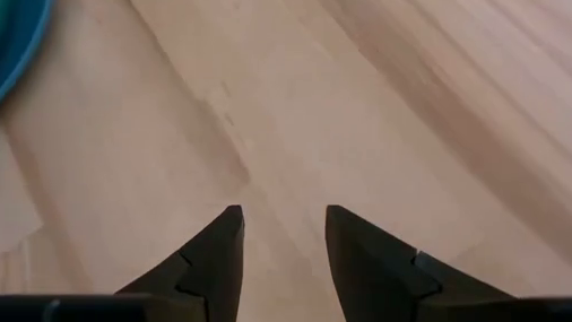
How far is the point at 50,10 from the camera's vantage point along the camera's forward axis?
0.874 ft

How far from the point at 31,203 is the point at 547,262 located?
1.065 feet

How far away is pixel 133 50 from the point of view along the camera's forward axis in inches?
10.59

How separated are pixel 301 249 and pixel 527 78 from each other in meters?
0.178

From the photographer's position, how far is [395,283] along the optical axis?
2.68 inches

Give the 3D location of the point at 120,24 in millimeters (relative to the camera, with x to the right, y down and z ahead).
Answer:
(-131, -108, 277)

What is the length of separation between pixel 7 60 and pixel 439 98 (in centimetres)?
31.0

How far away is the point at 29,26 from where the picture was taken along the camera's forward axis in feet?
0.859

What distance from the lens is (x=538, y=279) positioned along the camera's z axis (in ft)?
0.691

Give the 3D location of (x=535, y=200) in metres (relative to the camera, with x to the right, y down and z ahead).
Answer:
(0.143, 0.023, 0.221)

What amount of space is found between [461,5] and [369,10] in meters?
0.062

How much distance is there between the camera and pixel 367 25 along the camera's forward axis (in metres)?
0.259

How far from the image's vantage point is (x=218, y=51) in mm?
263

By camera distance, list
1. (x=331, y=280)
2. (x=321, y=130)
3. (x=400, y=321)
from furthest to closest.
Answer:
(x=321, y=130) → (x=331, y=280) → (x=400, y=321)

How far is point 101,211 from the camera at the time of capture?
0.236 meters

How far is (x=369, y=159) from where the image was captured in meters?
0.234

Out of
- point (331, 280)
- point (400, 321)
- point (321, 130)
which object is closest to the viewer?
point (400, 321)

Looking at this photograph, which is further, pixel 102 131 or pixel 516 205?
pixel 102 131

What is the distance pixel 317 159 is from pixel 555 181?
0.138 metres

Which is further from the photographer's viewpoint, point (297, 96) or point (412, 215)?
point (297, 96)

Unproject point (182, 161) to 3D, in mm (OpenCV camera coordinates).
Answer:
(-70, 0, 242)

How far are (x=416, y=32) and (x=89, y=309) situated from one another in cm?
26.6
